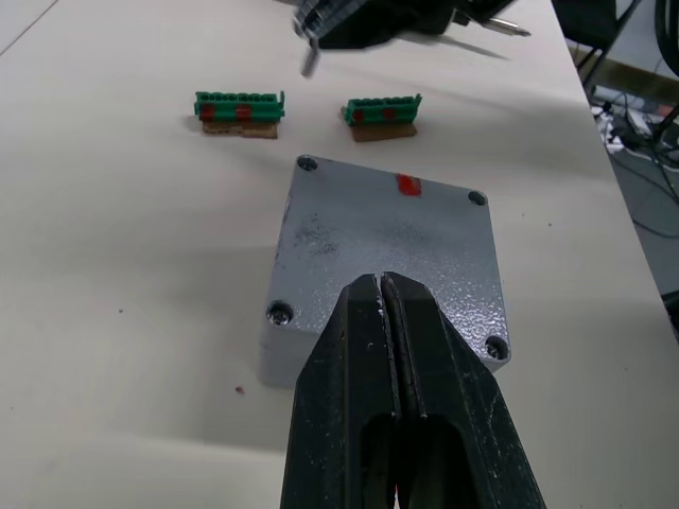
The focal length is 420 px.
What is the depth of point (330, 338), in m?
0.074
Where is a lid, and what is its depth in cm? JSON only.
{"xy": [384, 249], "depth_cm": 13.8}
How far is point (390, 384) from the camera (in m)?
0.062
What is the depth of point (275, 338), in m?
0.123
